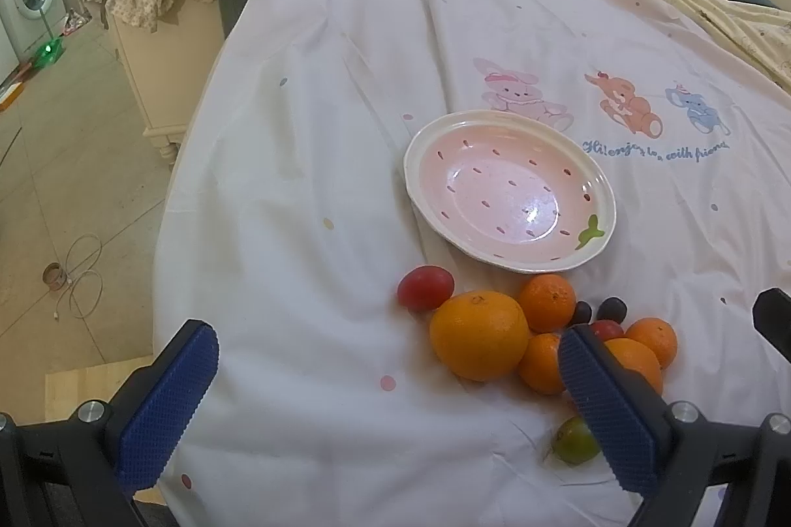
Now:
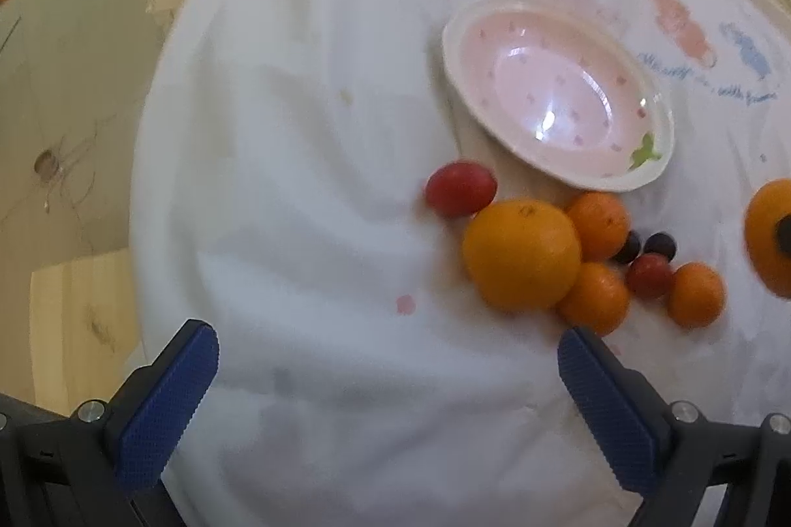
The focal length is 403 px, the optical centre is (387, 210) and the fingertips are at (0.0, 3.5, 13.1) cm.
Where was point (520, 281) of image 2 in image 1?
[477, 355]
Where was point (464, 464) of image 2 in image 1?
[447, 503]
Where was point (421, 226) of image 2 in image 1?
[396, 322]
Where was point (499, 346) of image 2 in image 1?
[469, 409]
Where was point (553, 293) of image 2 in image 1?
[507, 362]
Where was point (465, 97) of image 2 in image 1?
[425, 213]
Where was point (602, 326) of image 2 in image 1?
[556, 385]
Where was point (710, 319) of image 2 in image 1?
[664, 364]
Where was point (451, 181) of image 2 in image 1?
[417, 284]
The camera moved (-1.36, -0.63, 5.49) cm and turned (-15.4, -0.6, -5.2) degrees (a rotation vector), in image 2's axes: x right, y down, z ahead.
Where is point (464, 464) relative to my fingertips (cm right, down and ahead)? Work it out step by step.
Match in image 1: (447, 503)
Lens distortion: too large to triangulate
Depth by eye ~ 15.7 cm
Right of the camera ~ 3.6 cm
Down from the camera ~ 11.7 cm
Offset = (right, down, depth) - fingertips = (3.6, 11.7, 15.7) - (0.0, 3.5, 13.1) = (3.6, 8.2, 2.6) cm
Between the fingers? no
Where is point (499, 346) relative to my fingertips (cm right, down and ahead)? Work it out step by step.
Match in image 1: (469, 409)
Lens distortion: too large to triangulate
Depth by eye ~ 19.0 cm
Right of the camera ~ 5.7 cm
Down from the camera ~ 6.9 cm
Offset = (right, down, depth) - fingertips = (5.7, 6.9, 19.0) - (0.0, 3.5, 13.1) = (5.7, 3.4, 5.9) cm
Between the fingers? no
